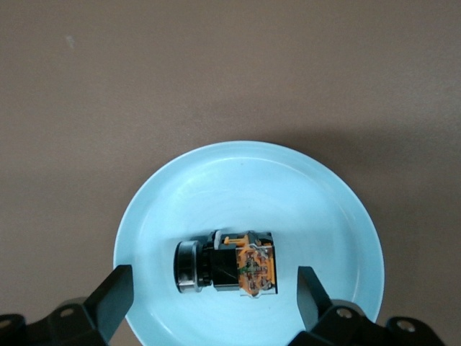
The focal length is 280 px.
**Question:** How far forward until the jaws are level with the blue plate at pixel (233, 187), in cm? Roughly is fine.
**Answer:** 4 centimetres

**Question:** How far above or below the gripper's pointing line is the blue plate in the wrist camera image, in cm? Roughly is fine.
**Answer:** up: 5 centimetres

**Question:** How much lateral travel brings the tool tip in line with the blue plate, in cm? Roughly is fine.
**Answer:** right: 1 centimetre

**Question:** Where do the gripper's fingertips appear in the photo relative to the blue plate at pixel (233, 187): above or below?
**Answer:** below

